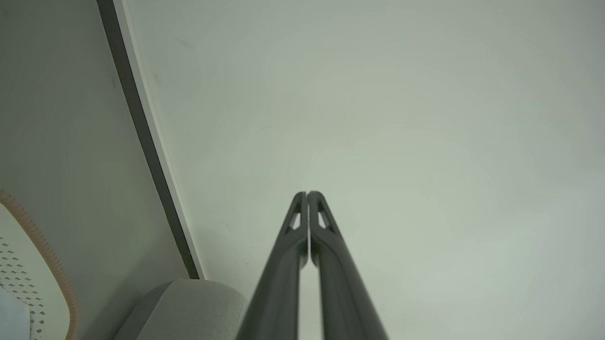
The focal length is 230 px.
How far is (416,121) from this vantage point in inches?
24.08

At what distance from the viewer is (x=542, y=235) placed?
0.780 m

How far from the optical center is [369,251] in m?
0.842

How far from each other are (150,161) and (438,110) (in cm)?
83.3

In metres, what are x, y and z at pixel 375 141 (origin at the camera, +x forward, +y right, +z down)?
(0.645, 0.202, -0.109)

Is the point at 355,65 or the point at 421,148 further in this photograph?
the point at 421,148

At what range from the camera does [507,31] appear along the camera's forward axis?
49.9 cm

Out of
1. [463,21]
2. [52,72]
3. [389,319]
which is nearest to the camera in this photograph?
[52,72]

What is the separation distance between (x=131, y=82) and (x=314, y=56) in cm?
47.5

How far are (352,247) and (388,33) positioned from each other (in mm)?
660

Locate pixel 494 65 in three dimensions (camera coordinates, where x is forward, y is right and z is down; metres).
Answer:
(0.535, 0.462, -0.279)

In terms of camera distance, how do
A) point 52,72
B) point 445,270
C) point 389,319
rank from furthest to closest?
point 389,319, point 445,270, point 52,72

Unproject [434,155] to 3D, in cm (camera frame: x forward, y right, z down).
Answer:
(65.4, 37.5, -7.4)

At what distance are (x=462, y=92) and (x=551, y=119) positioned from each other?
0.895ft

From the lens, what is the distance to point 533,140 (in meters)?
0.615

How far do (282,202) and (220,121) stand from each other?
0.308m

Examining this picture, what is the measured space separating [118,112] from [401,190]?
2.711ft

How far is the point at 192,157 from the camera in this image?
686 mm

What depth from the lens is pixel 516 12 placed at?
18.87 inches

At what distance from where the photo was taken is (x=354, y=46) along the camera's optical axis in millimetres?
534

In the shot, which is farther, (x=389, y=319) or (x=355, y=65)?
(x=389, y=319)

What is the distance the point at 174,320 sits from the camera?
563mm

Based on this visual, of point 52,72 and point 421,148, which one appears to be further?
point 421,148
